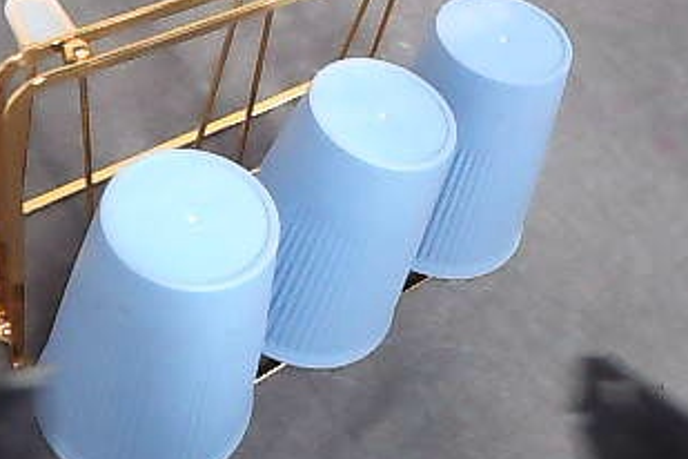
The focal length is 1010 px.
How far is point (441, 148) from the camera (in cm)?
35.7
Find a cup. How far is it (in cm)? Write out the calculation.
Pixel: (159, 326)
Edge pixels: (61, 304), (261, 338)
Size in pixels = √((261 − 61)² + (338 − 304)²) = 203 px
True size ≈ 6.7 cm
Depth = focal length × true size ÷ size in pixels = 1010 × 6.7 ÷ 203 = 33.3 cm
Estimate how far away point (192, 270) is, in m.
0.30
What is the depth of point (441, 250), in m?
0.44
